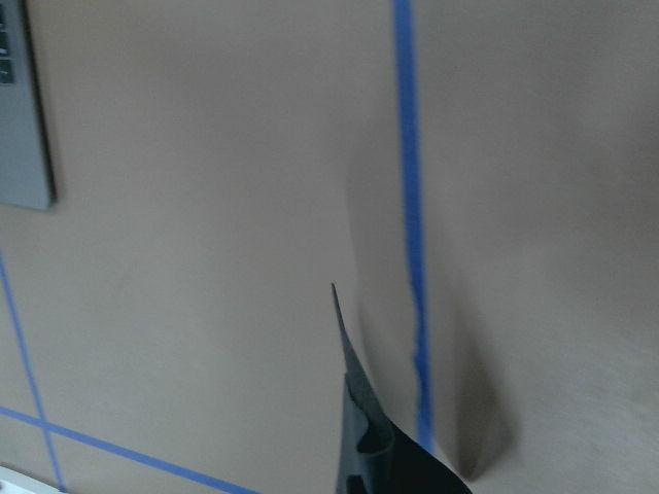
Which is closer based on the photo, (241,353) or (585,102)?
(585,102)

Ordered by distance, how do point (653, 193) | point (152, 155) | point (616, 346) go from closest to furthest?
point (653, 193) → point (616, 346) → point (152, 155)

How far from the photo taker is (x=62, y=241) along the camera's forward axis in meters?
0.385

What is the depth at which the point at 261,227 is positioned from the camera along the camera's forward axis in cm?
29.5

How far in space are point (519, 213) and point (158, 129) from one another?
0.228 m

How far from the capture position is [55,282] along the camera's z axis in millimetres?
404

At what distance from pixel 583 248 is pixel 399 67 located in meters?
0.122

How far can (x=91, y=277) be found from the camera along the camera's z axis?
1.250 feet

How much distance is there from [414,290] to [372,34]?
0.134m

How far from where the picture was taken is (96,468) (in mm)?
455

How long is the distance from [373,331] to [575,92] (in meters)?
0.160

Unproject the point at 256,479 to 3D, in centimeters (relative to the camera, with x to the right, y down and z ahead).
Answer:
(-5.5, 17.6, 35.8)

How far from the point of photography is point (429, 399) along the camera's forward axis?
0.275 metres

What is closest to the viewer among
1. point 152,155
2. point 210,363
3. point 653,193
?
point 653,193

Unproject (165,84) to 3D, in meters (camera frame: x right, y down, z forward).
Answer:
(-0.103, -0.101, 0.299)

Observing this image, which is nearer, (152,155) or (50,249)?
(152,155)

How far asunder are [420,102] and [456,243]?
0.073 metres

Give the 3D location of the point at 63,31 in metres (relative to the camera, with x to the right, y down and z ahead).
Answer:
(-0.183, -0.147, 0.325)

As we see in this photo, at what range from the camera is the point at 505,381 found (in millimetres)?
251

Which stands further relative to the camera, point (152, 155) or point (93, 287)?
point (93, 287)

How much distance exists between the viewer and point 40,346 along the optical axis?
440 millimetres

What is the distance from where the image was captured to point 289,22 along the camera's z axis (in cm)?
25.1

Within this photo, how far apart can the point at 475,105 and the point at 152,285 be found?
256 millimetres
